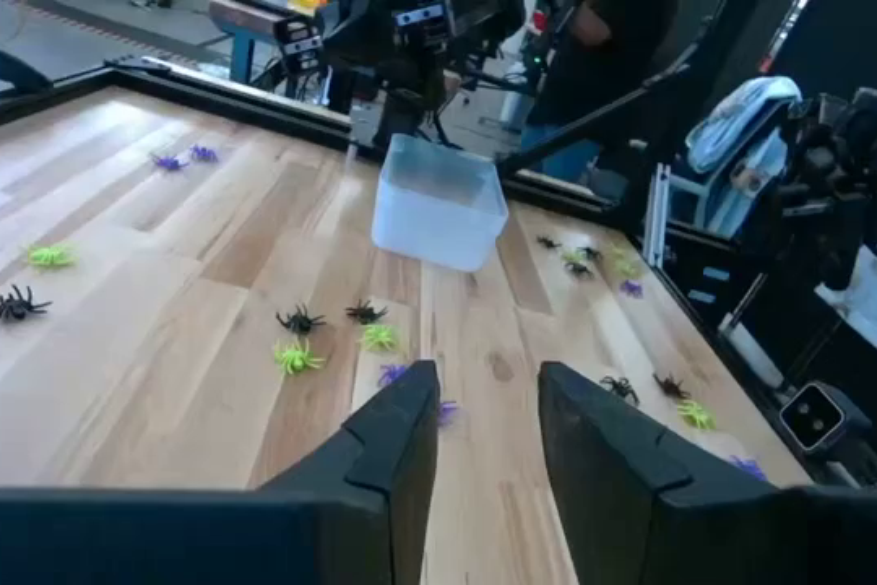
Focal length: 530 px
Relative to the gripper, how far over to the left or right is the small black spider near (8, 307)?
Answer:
About 269 mm left, I think.
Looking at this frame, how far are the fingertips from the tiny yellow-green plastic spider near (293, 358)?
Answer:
I estimate 260 mm.
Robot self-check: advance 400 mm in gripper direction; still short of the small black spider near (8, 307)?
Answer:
no
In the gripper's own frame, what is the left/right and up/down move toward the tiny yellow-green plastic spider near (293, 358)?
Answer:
It's 111 mm left and 99 mm down.
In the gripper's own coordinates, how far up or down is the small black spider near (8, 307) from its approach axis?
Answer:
It's 55 mm down in the gripper's frame.
